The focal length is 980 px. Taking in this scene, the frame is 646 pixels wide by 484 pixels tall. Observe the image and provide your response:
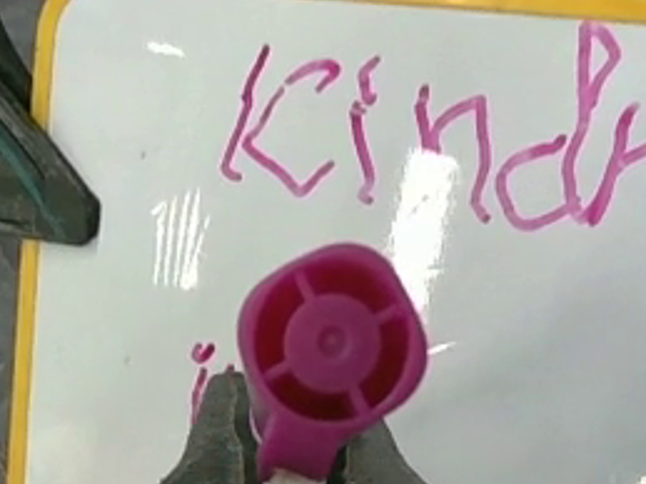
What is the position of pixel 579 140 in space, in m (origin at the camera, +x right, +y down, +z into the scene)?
(0.051, -0.020, 0.195)

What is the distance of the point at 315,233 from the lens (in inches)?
8.85

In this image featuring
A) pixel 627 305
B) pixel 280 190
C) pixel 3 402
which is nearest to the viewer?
pixel 627 305

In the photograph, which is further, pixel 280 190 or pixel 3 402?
pixel 3 402

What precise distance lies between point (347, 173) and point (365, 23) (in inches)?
1.29

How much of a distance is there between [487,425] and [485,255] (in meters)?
0.036

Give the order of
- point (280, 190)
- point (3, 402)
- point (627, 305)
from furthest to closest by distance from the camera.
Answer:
point (3, 402)
point (280, 190)
point (627, 305)

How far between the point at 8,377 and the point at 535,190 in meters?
0.248

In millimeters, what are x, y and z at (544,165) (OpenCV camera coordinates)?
(45, -15, 198)

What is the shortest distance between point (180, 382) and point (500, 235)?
0.302ft

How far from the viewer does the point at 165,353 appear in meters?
0.248

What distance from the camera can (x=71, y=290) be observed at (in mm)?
262

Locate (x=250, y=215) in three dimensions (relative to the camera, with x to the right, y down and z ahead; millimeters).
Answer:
(-17, -6, 233)

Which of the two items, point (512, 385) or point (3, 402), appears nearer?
point (512, 385)

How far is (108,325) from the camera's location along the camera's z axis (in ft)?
0.842

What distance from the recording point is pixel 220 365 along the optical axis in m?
0.240

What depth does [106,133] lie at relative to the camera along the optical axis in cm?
25.3

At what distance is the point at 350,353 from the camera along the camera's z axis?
0.250 ft

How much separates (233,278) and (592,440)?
3.62 inches

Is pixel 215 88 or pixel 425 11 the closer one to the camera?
pixel 425 11

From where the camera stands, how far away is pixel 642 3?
0.616 feet

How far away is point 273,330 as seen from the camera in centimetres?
7.9
